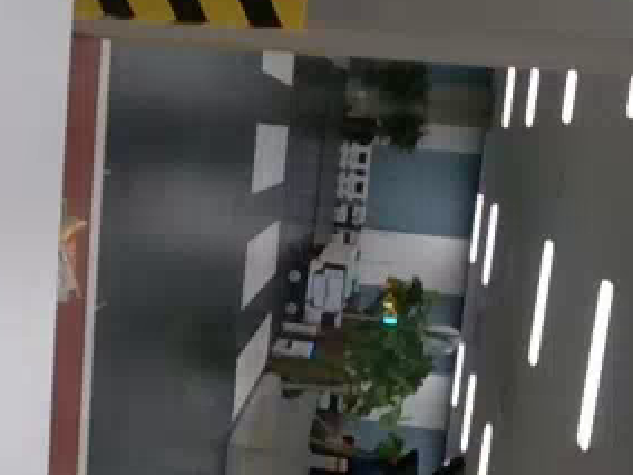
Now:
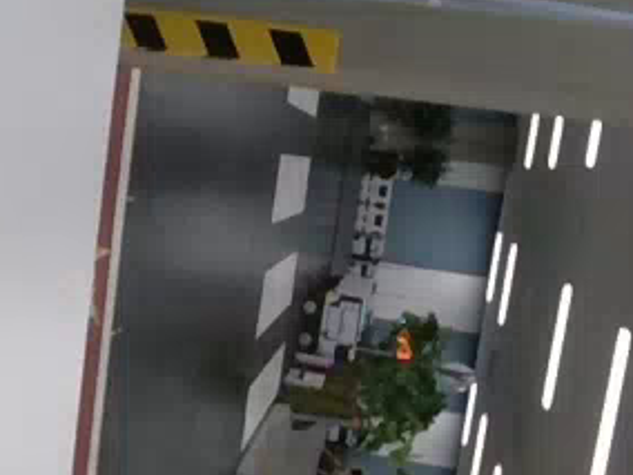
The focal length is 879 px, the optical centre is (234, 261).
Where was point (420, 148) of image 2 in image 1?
[397, 112]
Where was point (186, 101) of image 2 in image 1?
[157, 69]
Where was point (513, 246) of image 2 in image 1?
[494, 206]
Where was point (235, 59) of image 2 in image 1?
[203, 23]
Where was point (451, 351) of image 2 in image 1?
[436, 314]
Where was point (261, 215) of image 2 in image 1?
[241, 185]
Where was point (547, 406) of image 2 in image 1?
[533, 363]
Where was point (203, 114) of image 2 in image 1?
[177, 86]
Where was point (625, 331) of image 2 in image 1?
[607, 283]
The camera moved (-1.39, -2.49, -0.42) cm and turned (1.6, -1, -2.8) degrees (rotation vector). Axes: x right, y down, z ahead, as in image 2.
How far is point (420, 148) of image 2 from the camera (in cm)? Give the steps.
In image 1: (397, 112)
Lens distortion: small
Without the rotation = (397, 112) rotated by (-1.6, 1, 2.8) degrees = (419, 145)
Disparity in y = 145 - 148 = -3 px, too small to triangulate
Depth ≈ 1124.9 cm
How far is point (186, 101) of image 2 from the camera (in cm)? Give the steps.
In image 1: (157, 69)
Lens distortion: small
Without the rotation = (157, 69) rotated by (-1.6, 1, 2.8) degrees = (182, 92)
Disparity in y = 92 - 101 = -9 px, too small to triangulate
Depth ≈ 395.0 cm
